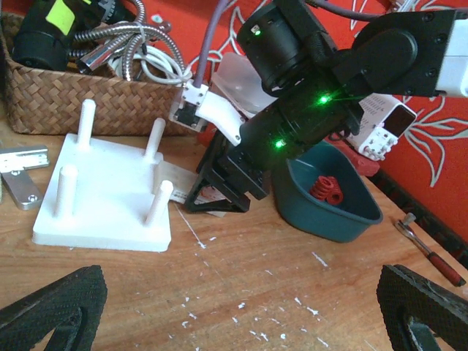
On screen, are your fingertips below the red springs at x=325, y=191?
Yes.

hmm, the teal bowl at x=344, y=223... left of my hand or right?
From what I can see, right.

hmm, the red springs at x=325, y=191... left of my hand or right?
From what I can see, right.

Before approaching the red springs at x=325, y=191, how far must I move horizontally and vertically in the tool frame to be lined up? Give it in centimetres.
Go 13.6 centimetres right and 14.6 centimetres down.

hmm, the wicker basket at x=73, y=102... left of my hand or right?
From what I can see, left.

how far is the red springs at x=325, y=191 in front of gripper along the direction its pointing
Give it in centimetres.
I'd say 33.7 centimetres.

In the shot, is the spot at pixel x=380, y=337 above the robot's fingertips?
No.

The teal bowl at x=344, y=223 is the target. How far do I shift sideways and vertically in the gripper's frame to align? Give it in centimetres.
Move 14.6 centimetres right and 16.0 centimetres down.

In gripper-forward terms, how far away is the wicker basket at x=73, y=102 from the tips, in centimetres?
Something like 27.0 centimetres.

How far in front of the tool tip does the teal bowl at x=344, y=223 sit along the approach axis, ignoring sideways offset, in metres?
I'd say 0.267 metres.

